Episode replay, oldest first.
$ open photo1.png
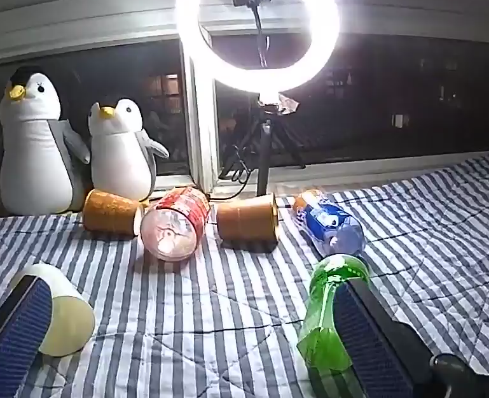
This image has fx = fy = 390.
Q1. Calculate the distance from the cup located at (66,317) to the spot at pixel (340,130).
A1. ~27.8 inches

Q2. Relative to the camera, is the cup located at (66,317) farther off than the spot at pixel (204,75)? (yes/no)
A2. No

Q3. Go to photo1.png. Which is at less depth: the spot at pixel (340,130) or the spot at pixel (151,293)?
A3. The spot at pixel (151,293)

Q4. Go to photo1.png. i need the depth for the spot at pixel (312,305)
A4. ~15.1 inches

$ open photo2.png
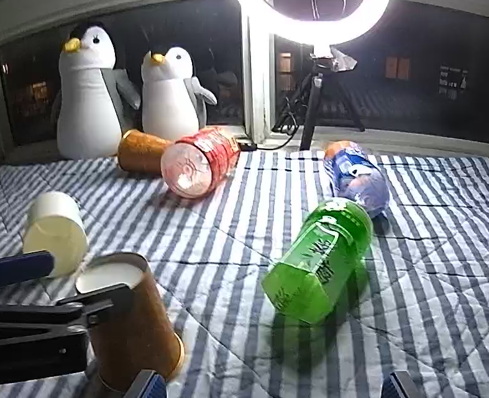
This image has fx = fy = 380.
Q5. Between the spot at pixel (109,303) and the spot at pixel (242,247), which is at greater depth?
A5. The spot at pixel (242,247)

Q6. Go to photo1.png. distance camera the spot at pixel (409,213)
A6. ~25.7 inches

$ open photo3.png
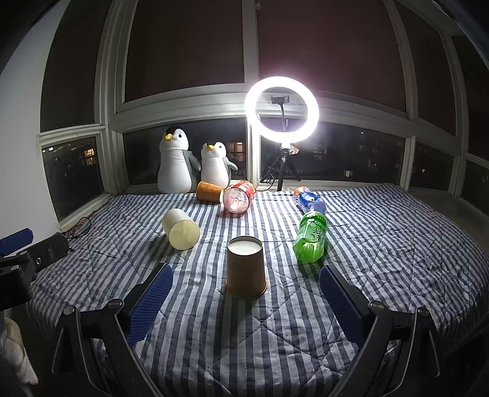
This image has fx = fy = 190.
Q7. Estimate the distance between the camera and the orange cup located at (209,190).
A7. ~25.1 inches

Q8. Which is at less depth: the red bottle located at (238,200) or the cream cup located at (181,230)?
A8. The cream cup

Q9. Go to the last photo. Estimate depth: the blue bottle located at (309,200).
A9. ~20.6 inches

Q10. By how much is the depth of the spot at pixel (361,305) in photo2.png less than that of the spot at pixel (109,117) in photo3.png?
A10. 13.9 inches

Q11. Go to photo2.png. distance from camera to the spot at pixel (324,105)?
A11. ~31.0 inches

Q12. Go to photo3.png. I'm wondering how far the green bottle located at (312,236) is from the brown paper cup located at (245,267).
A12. ~6.3 inches

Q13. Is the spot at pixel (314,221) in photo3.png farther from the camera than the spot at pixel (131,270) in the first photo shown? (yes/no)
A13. No

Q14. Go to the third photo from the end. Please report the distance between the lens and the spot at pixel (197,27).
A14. ~24.1 inches

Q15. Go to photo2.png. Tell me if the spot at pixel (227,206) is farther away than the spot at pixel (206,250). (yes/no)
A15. Yes

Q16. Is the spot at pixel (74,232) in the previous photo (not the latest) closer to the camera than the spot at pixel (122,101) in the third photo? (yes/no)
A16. Yes

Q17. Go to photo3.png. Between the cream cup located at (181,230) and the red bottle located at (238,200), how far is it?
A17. ~8.8 inches

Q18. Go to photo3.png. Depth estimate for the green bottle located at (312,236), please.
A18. ~13.9 inches

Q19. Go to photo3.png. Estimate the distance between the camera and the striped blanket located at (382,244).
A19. ~15.2 inches

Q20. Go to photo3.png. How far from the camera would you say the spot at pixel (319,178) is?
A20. ~34.5 inches

